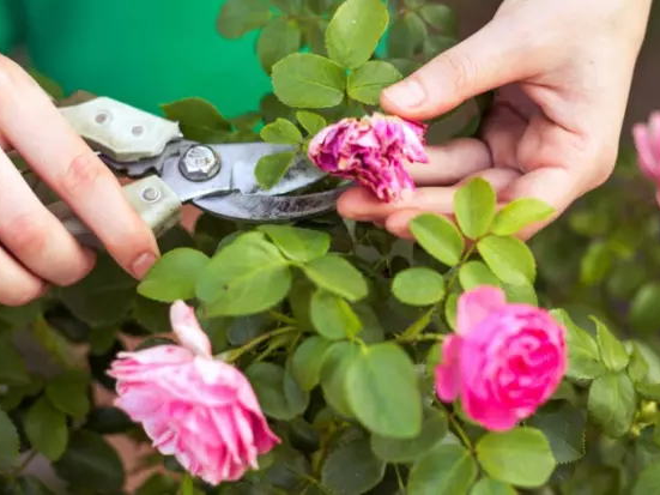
range to the pink rose at (193, 404): 0.485 m.
